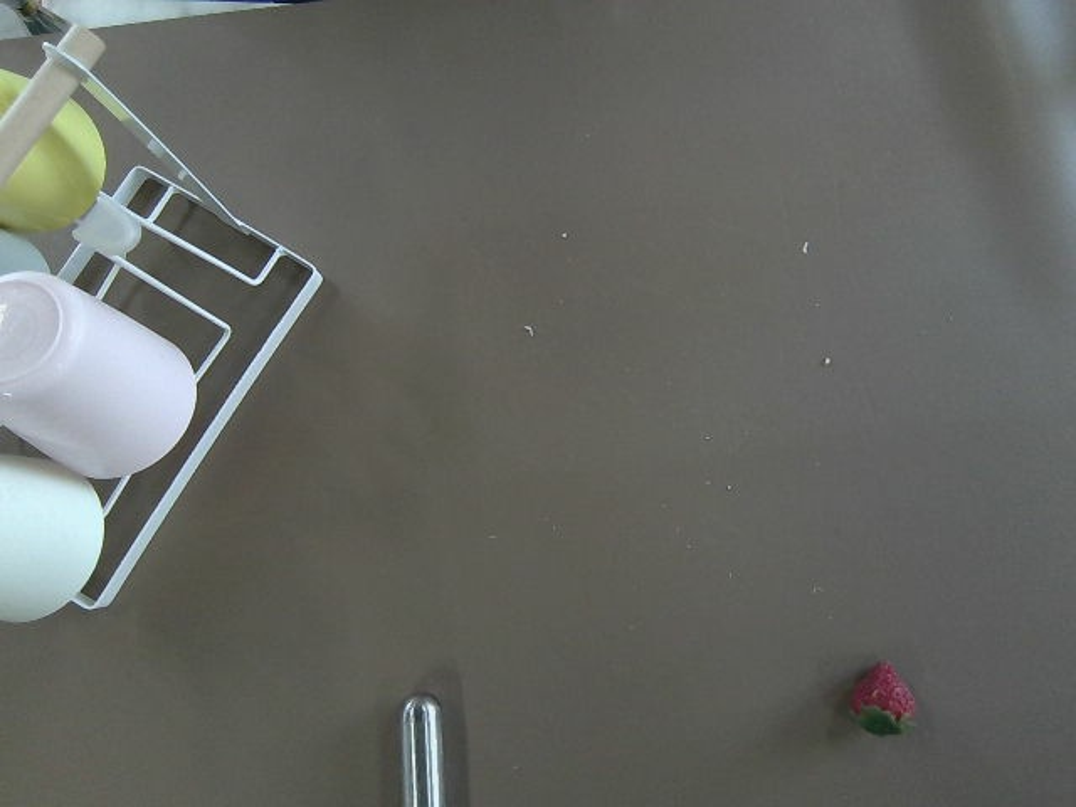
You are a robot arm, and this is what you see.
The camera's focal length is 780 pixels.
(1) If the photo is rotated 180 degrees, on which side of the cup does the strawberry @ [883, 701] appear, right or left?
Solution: Left.
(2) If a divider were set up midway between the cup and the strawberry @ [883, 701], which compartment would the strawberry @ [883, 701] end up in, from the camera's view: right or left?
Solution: Right.
